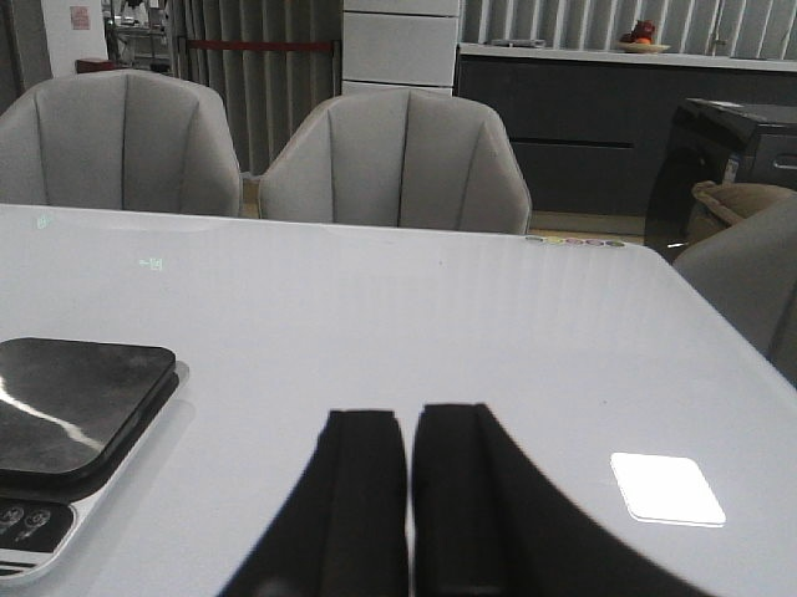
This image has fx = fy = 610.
From the fingertips, how far forward (along the gripper axis) is the scale near column 70, row 435? Answer: 20.6 cm
Which way, and how far, should the hand shift sideways to be centered on the scale near column 70, row 435? Answer: 19.3 cm to the left
